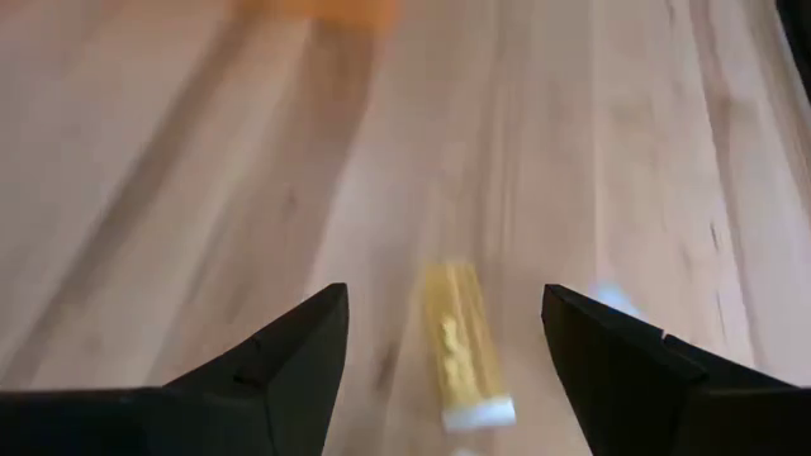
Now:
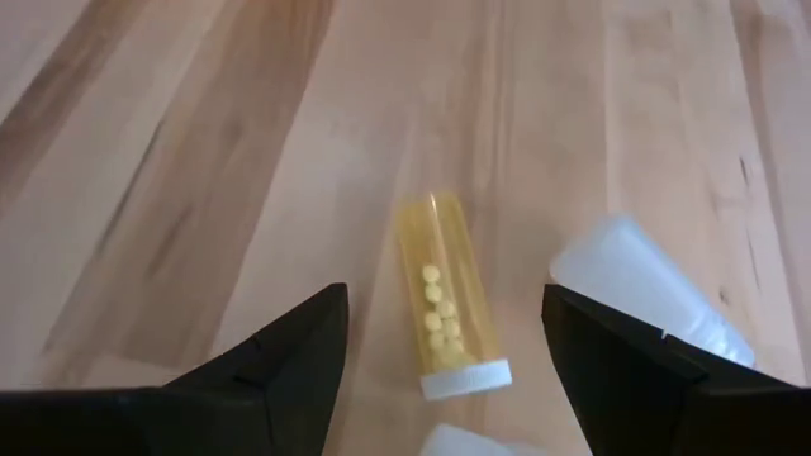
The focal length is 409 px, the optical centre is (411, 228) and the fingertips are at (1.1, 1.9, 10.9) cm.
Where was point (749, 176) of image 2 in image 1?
[718, 241]
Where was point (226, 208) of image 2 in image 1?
[283, 271]
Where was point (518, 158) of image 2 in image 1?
[521, 226]
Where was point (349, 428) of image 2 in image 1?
[383, 453]
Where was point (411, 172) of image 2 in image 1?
[433, 237]
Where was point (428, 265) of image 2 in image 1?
[447, 316]
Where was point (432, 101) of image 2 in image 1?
[451, 174]
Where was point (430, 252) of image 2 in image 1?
[449, 308]
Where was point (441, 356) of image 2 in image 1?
[458, 395]
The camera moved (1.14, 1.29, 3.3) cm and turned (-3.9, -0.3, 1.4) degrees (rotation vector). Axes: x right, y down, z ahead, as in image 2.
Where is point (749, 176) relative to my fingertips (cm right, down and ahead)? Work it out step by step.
Same point in image 1: (718, 241)
Lens distortion: small
With the camera's turn undone = (718, 241) rotated by (3.9, 0.3, -1.4) degrees = (721, 206)
Disparity in y = 206 - 176 = 30 px
Pixels from centre = 206 - 228 = -22 px
Depth = (focal length * move down - pixels from centre * move ahead) / disparity = (409 * 1.29 - (-22) * 3.3) / 30 = (527.61 - (-72.6)) / 30 = 600.21 / 30 = 20.0 cm
Right of the camera ≈ 16.8 cm
Down from the camera ≈ -2.6 cm
Offset = (right, down, depth) - fingertips = (16.8, -2.6, 20.0) - (1.1, 1.9, 10.9) = (15.7, -4.5, 9.1) cm
If I closed now, would that point be between the fingertips? no
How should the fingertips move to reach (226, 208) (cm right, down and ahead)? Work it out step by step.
Same point in image 1: (283, 271)
Lens distortion: small
With the camera's turn undone = (283, 271) rotated by (3.9, 0.3, -1.4) degrees = (287, 246)
Disparity in x = 287 - 226 = 61 px
Pixels from centre = 287 - 411 = -124 px
Depth = (focal length * move right - pixels from centre * move ahead) / disparity = (409 * 1.14 - (-124) * 3.3) / 61 = (466.26 - (-409.2)) / 61 = 875.46 / 61 = 14.4 cm
Right of the camera = (x - centre x) * depth / focal length = (226 - 411) * 14.4 / 409 = -6.5 cm
Down from the camera = (y - centre y) * depth / focal length = (208 - 228) * 14.4 / 409 = -0.7 cm
Offset = (right, down, depth) - fingertips = (-6.5, -0.7, 14.4) - (1.1, 1.9, 10.9) = (-7.6, -2.6, 3.5) cm
If I closed now, would that point be between the fingertips? no
